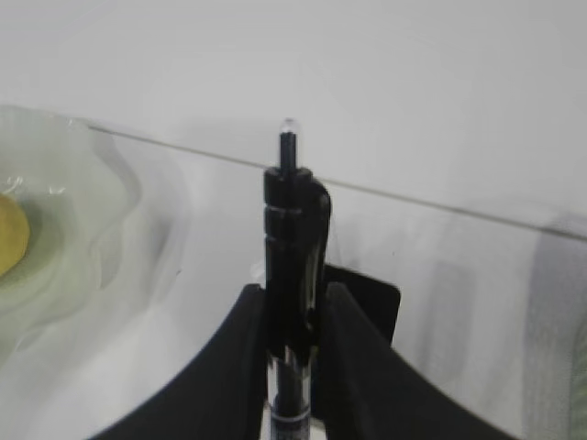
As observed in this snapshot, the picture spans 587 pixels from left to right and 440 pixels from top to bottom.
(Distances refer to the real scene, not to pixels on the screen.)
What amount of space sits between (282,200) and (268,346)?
0.039m

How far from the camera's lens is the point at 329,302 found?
0.103m

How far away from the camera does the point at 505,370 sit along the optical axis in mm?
320

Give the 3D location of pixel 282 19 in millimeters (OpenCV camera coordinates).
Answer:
(-14, -195, 483)

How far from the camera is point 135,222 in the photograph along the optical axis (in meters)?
0.381

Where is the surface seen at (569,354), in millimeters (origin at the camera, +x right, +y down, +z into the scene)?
(195, 109, 324)

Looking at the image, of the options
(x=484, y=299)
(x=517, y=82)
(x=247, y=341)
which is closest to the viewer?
(x=247, y=341)

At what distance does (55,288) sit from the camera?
1.164ft

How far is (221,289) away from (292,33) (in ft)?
0.916

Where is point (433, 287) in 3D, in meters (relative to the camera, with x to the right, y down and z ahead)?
(0.107, 0.066, 0.349)

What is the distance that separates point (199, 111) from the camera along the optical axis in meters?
0.433

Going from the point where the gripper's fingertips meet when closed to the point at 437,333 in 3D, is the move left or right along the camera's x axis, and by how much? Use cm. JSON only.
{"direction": "right", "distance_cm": 10.5}

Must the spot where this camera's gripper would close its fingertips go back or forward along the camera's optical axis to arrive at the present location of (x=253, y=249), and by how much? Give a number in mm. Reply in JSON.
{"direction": "forward", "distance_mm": 245}

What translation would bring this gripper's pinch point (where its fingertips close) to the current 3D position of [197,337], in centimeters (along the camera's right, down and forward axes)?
(-7.1, 7.5, 21.4)

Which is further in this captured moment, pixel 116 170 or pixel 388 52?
pixel 388 52

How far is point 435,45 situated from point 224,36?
217 mm

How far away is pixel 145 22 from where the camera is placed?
488 millimetres

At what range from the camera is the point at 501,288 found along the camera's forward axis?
0.347 meters

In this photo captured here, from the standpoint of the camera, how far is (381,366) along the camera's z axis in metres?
0.079

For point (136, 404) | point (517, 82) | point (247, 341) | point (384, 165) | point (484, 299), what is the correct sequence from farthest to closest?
point (517, 82)
point (384, 165)
point (484, 299)
point (136, 404)
point (247, 341)

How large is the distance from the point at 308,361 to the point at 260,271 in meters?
0.241

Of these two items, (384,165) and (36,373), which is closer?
(36,373)

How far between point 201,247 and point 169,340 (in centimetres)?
7.5

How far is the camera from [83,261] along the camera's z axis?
1.195 ft

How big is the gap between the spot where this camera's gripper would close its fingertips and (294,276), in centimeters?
1.5

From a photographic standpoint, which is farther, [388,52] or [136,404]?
[388,52]

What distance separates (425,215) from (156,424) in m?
0.340
